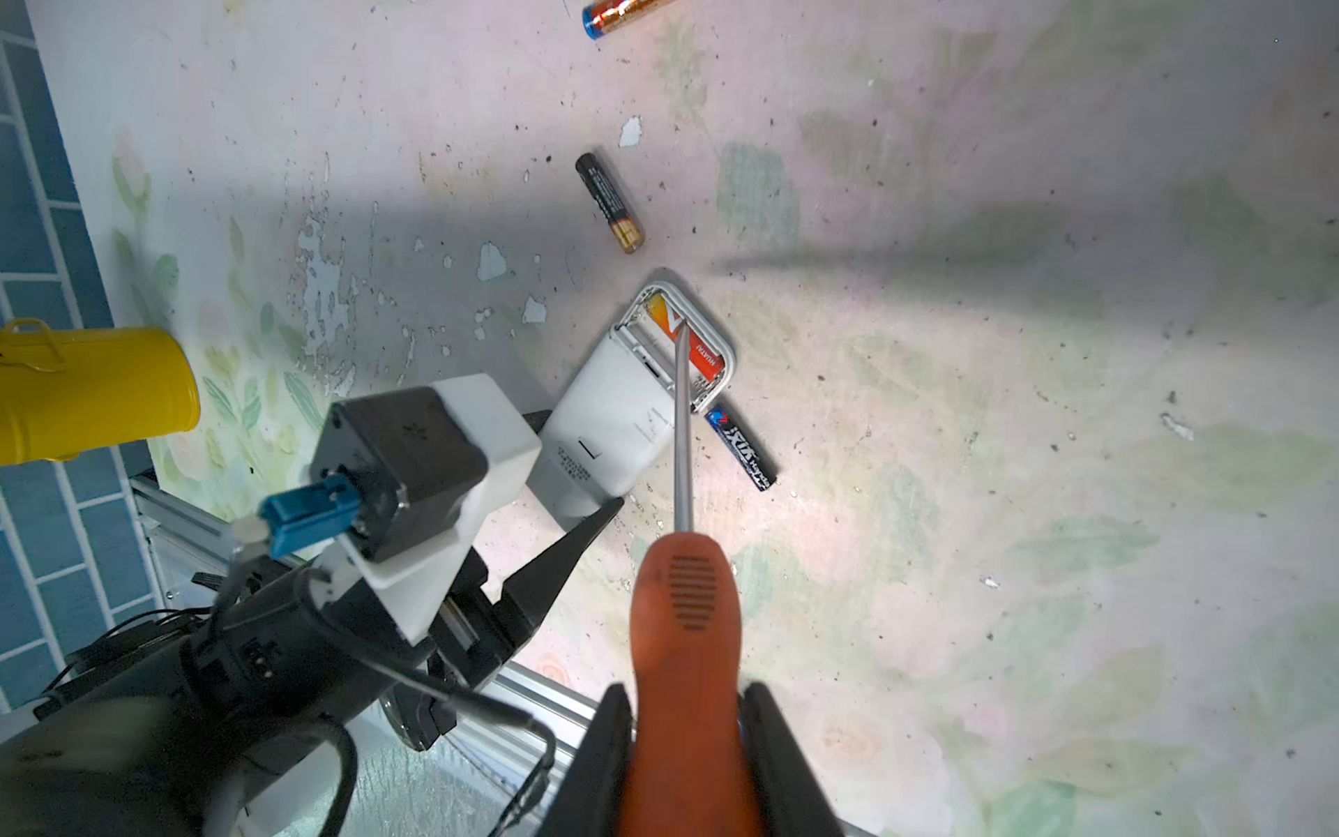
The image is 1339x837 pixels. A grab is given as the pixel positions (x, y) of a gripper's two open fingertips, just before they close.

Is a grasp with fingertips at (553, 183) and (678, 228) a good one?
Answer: No

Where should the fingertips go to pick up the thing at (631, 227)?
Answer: [[591, 227], [639, 178]]

